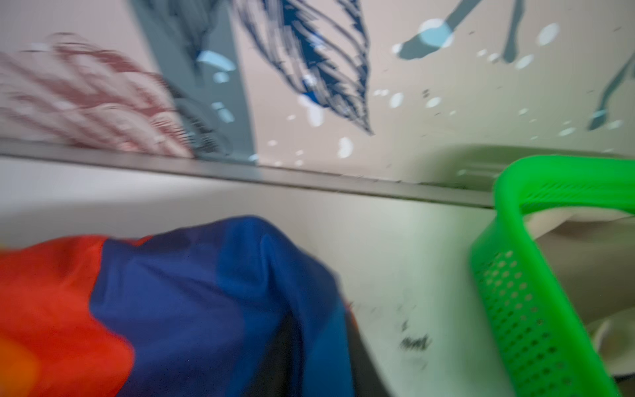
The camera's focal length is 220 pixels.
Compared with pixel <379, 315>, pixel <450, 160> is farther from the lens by 8.2 cm.
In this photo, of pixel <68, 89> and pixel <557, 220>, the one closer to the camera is pixel <557, 220>.
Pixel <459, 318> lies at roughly 21.0 cm from the camera.
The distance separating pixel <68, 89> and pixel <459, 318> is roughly 45.5 cm.
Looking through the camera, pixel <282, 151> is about 28.8 cm away.
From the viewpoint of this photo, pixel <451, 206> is 27.4 cm away.
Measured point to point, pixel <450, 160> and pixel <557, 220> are 11.9 cm apart.
